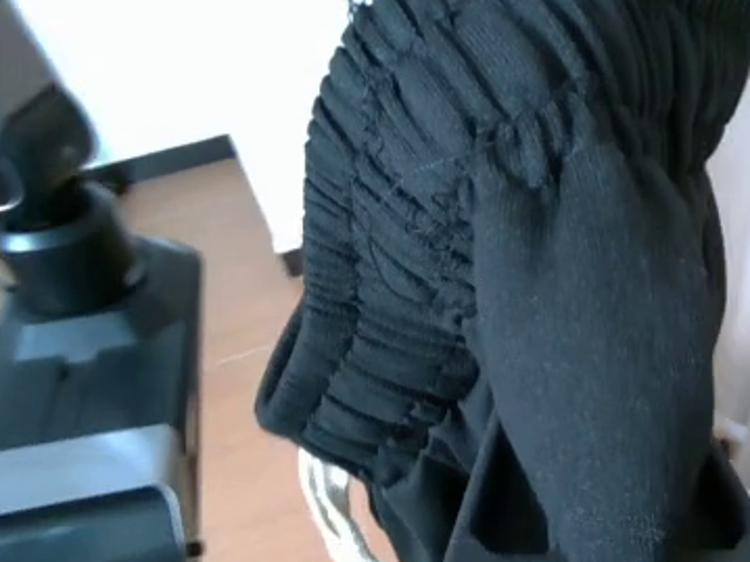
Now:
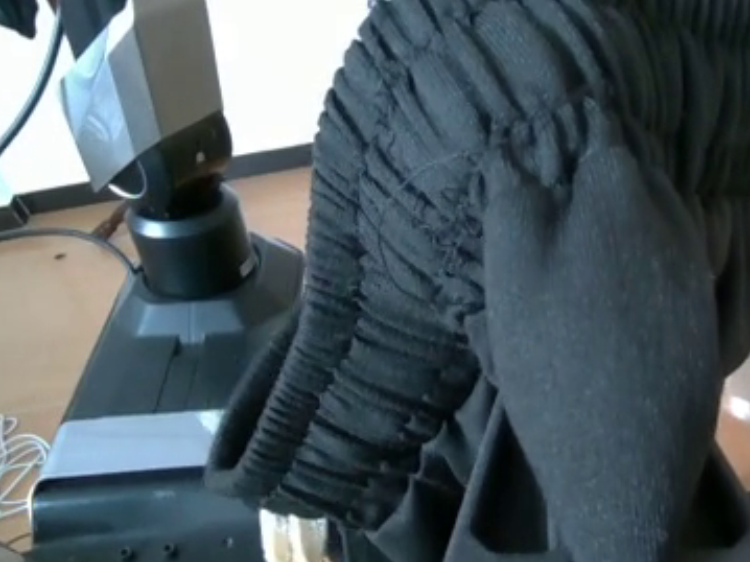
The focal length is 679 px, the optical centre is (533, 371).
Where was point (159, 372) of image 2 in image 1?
[44, 399]
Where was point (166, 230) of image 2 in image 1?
[34, 243]
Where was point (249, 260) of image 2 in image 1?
[136, 267]
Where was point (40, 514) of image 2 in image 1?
out of view
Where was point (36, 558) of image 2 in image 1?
out of view
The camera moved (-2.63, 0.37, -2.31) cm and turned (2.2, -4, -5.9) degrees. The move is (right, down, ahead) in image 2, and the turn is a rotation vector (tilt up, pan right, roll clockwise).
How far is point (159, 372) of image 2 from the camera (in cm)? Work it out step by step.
Match in image 1: (44, 399)
Lens distortion: too large to triangulate
Estimated depth ≈ 52.2 cm
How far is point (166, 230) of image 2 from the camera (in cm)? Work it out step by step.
Match in image 1: (34, 243)
Lens distortion: too large to triangulate
Estimated depth ≈ 52.1 cm
